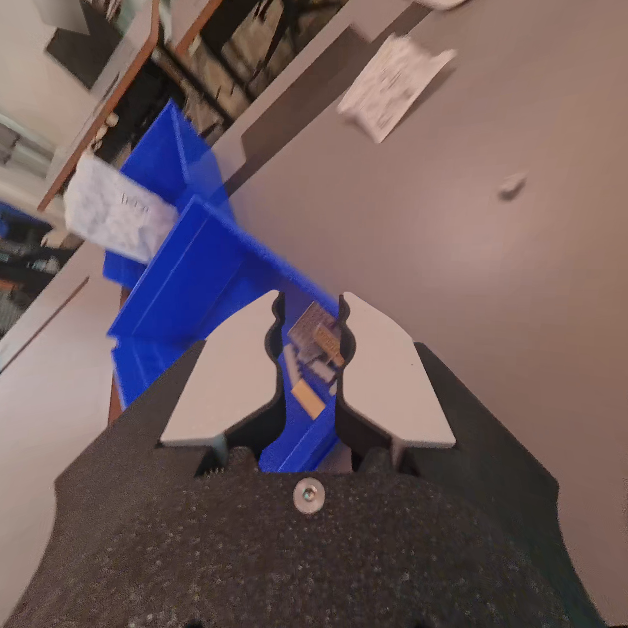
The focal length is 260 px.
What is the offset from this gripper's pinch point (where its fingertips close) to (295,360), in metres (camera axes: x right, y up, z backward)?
(-0.019, -0.061, -0.145)

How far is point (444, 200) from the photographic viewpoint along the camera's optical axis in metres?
0.26

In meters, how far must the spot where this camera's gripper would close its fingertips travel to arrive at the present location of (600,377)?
0.19

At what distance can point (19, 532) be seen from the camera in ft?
1.32

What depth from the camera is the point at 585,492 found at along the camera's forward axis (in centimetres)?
15.6

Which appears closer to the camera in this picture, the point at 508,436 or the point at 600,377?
the point at 508,436

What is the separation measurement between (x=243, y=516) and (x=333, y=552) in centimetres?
1.6

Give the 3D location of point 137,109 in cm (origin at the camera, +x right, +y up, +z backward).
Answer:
(-91.9, 106.3, -136.9)

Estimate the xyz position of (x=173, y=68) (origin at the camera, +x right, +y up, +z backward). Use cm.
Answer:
(-75.6, 132.5, -142.1)

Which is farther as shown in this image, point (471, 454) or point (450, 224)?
point (450, 224)

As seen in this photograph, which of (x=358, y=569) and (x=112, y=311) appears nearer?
(x=358, y=569)

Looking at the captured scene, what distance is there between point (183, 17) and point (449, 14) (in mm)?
1614

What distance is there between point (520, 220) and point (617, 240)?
58mm

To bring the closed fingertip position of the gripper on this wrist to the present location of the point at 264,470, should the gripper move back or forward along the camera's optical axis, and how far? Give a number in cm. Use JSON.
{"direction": "forward", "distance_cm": 13.2}

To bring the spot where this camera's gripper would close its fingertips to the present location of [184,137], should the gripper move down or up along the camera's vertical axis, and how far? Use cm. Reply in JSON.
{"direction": "up", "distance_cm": 28.0}

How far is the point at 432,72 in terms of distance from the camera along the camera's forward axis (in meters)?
0.29

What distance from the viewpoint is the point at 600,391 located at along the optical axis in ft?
0.54

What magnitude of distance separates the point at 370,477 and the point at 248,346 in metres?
0.05

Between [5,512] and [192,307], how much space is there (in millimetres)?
509

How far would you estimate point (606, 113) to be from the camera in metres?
0.20

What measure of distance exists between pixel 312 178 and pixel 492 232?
0.801ft

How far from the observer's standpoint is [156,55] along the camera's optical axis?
1.36 m

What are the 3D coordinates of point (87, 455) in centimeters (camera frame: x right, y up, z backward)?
(-5.0, -3.1, -5.8)

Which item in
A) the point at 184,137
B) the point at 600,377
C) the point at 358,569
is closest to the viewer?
the point at 358,569

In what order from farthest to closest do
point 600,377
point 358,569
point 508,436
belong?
point 600,377 → point 508,436 → point 358,569

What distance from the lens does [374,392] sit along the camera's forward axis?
7.4 centimetres

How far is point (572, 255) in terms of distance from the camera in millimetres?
191
